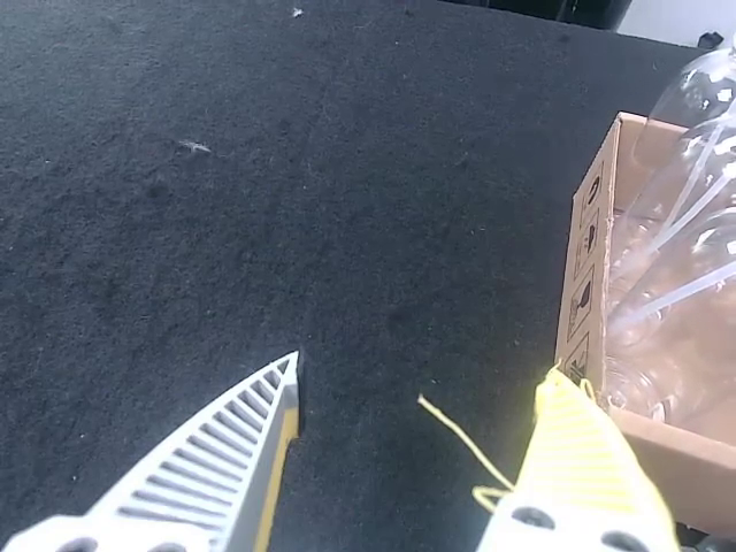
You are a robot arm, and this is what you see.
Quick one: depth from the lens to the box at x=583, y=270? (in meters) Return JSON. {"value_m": 0.213}
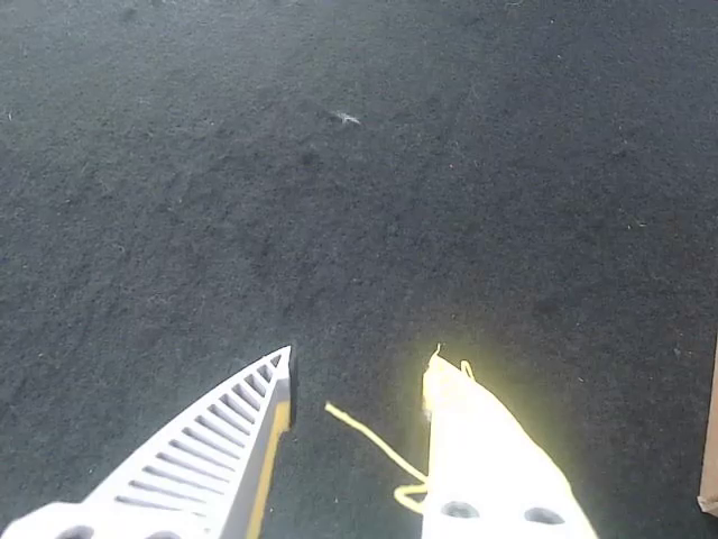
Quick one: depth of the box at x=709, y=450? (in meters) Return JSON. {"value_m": 0.179}
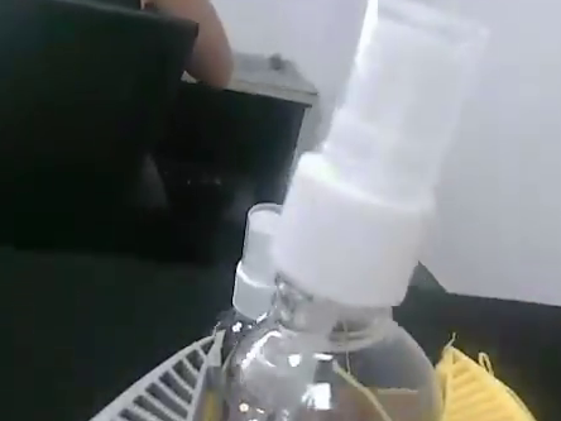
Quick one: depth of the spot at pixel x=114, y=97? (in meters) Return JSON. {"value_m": 0.612}
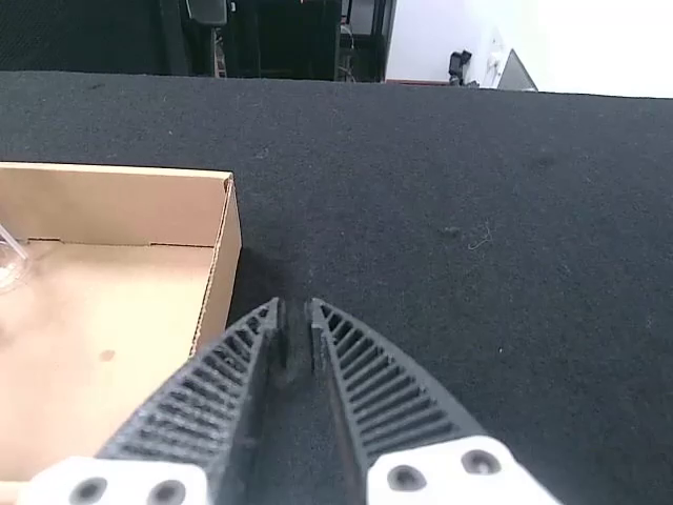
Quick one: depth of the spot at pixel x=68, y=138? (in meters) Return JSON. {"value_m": 0.352}
